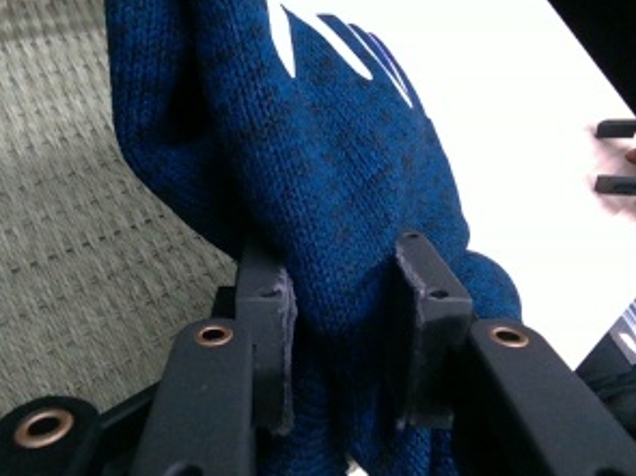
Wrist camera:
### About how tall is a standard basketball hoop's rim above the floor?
About 10 feet (3.05 metres)

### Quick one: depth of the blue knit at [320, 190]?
About 3.5 inches

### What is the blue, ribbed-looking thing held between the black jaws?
A piece of knitted fabric

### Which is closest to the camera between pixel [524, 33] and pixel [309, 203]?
Pixel [309, 203]

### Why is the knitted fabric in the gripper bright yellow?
The knitted fabric isn't yellow; it's blue with darker flecks.

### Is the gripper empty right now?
No, it's holding some fabric.

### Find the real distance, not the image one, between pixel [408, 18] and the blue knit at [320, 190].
About 19.8 inches

